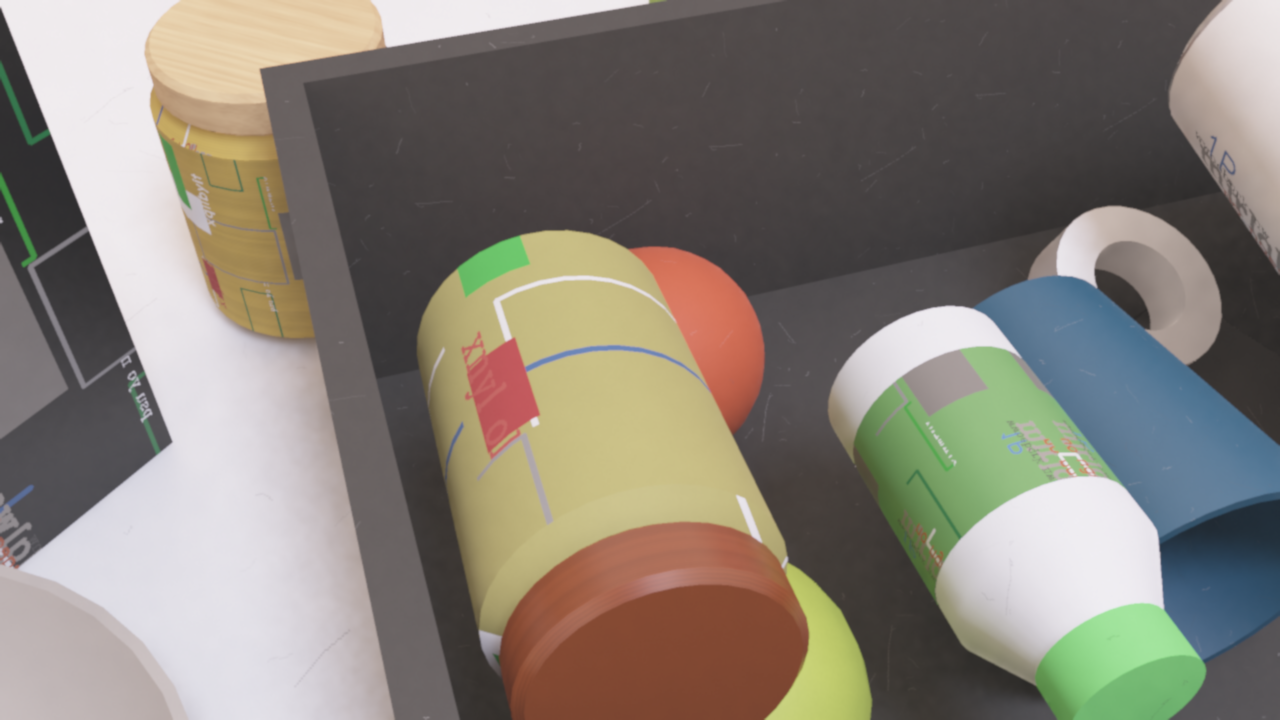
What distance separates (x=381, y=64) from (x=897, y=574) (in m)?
0.205

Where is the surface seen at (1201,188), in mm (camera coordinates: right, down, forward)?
(214, -65, 497)

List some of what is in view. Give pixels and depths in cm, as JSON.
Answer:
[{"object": "bottle", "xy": [1013, 518], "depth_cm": 26.7}]

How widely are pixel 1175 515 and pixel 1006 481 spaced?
0.051 meters

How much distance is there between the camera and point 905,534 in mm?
292

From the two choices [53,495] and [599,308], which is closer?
[599,308]

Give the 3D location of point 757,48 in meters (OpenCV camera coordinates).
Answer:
(0.035, -0.092, 0.386)

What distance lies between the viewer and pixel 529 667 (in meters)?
0.220

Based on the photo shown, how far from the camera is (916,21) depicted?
0.397 m

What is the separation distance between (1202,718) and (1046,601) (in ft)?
0.399

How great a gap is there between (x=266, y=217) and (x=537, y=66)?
4.00 inches

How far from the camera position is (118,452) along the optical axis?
1.302ft

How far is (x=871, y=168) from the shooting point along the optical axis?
43.5 centimetres

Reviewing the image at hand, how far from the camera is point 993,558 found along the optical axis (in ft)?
0.871

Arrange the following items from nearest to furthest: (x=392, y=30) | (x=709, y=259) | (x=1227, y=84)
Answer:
(x=1227, y=84) < (x=709, y=259) < (x=392, y=30)

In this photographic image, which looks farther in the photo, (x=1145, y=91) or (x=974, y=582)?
(x=1145, y=91)

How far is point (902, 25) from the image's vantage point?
39.6cm

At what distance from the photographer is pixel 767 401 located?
0.426m
